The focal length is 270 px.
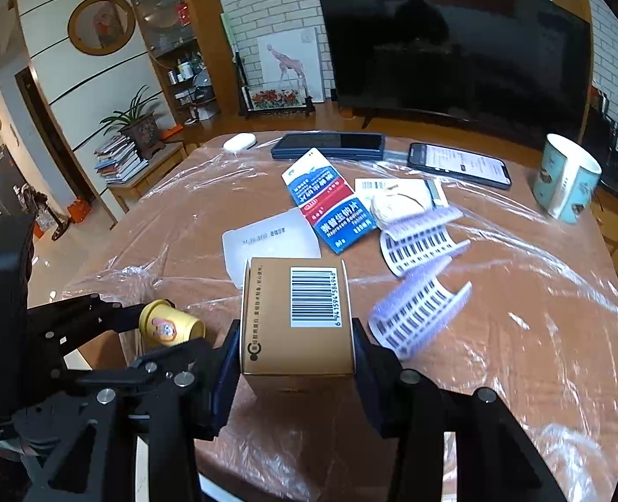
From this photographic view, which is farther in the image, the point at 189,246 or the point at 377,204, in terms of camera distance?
the point at 189,246

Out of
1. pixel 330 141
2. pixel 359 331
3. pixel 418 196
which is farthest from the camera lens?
pixel 330 141

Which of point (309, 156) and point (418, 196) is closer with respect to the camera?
point (418, 196)

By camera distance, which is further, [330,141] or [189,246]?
[330,141]

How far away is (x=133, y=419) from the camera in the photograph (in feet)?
0.185

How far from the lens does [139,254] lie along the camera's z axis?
292 mm

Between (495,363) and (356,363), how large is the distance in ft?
0.437

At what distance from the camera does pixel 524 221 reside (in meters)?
0.230

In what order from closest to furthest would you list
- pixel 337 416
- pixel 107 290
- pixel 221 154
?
pixel 337 416
pixel 107 290
pixel 221 154

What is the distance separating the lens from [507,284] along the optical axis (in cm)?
18.7

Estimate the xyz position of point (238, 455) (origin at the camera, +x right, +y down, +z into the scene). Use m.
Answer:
(-0.045, 0.135, 0.137)

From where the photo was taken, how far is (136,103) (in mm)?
1343

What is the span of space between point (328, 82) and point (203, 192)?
1486 mm

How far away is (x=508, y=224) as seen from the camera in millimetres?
232

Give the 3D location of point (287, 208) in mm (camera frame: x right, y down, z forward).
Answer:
(-24, -47, 298)

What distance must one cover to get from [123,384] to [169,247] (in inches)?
8.20

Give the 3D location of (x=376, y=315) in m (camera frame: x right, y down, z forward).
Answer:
(0.042, 0.039, 0.159)

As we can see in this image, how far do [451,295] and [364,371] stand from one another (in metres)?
0.140

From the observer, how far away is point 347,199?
21.6 cm

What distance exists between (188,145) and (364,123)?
3.680 feet

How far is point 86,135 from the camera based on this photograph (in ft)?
3.766

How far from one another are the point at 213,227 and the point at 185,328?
16.0cm

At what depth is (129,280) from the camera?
0.259m
